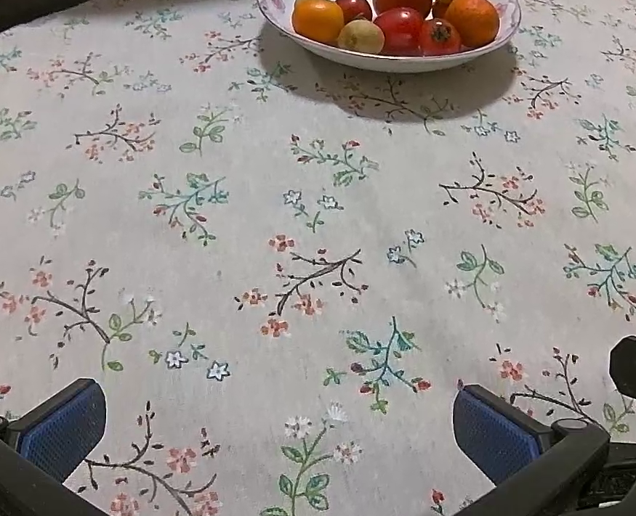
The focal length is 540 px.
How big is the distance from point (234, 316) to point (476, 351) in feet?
0.347

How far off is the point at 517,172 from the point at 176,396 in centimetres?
21.3

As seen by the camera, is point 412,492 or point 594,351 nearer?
point 412,492

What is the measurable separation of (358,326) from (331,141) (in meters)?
0.116

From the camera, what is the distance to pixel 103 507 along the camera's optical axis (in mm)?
182

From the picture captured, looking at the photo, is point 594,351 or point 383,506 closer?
point 383,506

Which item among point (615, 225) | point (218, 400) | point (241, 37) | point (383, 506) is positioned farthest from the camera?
point (241, 37)

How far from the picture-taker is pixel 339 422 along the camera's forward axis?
0.677ft

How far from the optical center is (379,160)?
0.958 ft

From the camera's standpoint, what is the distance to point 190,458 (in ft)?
0.643

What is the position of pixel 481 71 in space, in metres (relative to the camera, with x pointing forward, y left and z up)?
(0.344, -0.112, 0.127)

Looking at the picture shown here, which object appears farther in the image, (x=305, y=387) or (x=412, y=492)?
(x=305, y=387)

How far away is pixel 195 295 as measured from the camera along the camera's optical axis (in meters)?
0.241

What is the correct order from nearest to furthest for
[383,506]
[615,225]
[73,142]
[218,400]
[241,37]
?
[383,506] < [218,400] < [615,225] < [73,142] < [241,37]

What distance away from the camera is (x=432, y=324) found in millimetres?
232

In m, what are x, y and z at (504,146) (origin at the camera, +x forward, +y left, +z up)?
(0.301, -0.109, 0.065)

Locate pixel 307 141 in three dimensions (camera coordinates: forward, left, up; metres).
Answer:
(0.302, 0.006, 0.066)

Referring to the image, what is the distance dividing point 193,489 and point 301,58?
0.276 meters

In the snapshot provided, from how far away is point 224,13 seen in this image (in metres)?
0.393

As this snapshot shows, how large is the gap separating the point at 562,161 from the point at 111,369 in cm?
26.5

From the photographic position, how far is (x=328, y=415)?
0.682ft

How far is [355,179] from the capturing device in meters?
0.283

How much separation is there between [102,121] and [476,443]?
0.944 feet
